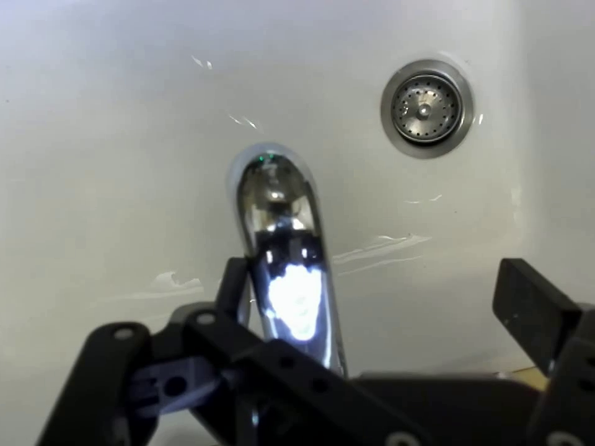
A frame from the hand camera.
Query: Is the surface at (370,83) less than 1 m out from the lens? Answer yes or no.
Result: yes
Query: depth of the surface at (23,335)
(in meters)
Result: 0.488 m
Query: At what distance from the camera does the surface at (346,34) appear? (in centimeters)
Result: 50.0 cm
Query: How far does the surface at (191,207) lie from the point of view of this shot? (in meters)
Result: 0.501 m
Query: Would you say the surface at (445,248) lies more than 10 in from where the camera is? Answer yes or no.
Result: yes
